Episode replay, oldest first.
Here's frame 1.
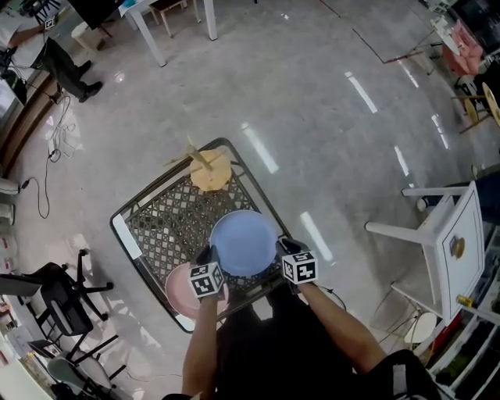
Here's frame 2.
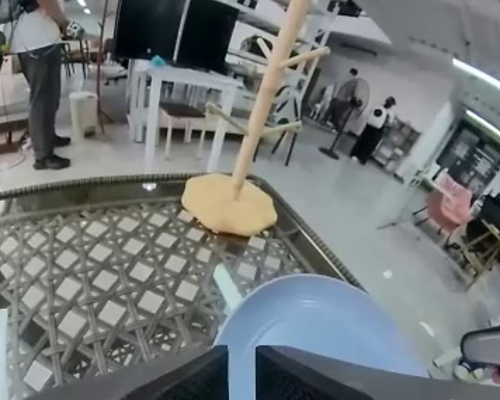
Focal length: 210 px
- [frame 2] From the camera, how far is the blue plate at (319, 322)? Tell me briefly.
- About 20.8cm.
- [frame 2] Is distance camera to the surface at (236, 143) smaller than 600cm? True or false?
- true
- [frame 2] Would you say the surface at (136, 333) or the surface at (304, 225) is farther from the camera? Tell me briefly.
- The surface at (304, 225) is more distant.
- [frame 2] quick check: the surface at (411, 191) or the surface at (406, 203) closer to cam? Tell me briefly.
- The surface at (406, 203) is closer.
